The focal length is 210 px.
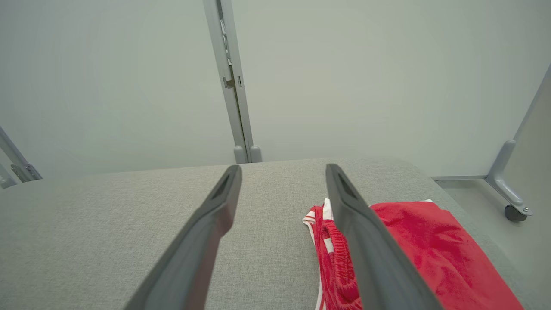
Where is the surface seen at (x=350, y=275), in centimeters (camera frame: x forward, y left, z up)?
(20.9, -7.6, -12.2)

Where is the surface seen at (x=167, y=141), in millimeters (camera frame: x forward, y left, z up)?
(844, 428, 49)

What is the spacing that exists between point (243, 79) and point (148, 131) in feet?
1.443

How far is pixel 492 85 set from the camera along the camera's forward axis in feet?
2.153

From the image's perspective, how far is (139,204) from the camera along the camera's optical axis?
395mm

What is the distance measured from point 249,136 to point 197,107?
0.217 meters

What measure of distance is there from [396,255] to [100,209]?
1.643 feet

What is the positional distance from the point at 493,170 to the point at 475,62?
0.470 m

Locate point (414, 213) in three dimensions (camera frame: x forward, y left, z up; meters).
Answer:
(0.248, -0.168, -0.070)

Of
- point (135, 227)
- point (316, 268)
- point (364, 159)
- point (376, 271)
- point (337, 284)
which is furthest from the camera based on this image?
point (364, 159)

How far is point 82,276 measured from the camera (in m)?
0.278

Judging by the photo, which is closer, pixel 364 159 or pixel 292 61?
pixel 364 159

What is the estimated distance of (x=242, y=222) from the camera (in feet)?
1.105

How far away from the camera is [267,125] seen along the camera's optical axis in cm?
79.1

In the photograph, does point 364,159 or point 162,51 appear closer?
point 364,159

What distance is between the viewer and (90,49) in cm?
67.2

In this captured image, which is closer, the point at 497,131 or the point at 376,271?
the point at 376,271

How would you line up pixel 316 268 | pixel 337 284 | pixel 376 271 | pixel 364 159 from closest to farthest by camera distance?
pixel 376 271, pixel 337 284, pixel 316 268, pixel 364 159

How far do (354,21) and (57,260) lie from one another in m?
0.840

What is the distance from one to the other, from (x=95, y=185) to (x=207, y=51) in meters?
0.486

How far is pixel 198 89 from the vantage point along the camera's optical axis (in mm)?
733

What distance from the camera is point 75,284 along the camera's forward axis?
268 millimetres

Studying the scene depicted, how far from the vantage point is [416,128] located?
2.494 ft
